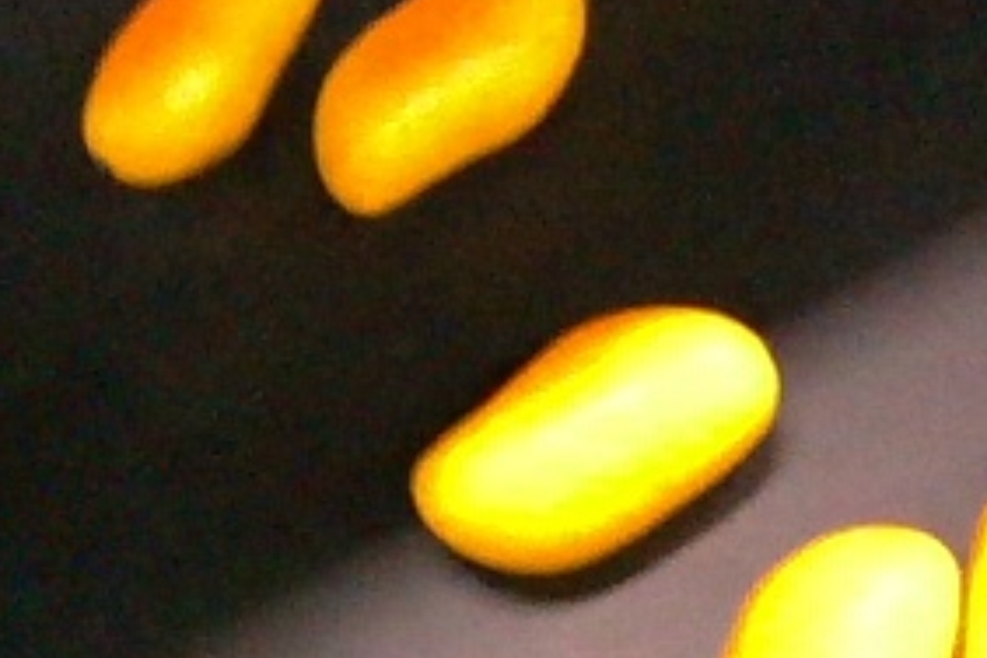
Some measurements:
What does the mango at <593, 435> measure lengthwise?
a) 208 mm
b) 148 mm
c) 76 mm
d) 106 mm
d

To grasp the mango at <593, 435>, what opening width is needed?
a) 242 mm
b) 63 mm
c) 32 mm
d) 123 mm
b

